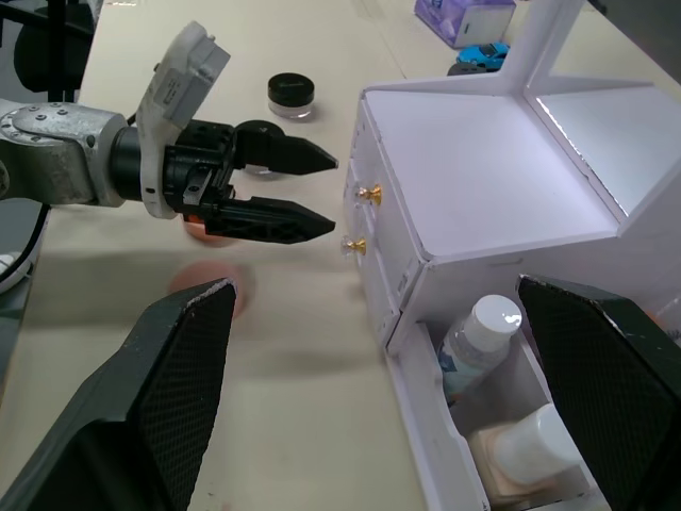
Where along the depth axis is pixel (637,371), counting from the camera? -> around 2.5 inches
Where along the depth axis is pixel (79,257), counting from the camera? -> around 12.8 inches
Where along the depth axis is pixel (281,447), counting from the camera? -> around 10.2 inches
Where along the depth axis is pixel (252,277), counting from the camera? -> around 13.1 inches
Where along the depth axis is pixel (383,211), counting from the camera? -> around 10.5 inches
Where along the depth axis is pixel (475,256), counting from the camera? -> around 8.3 inches
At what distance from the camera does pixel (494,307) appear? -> around 7.9 inches
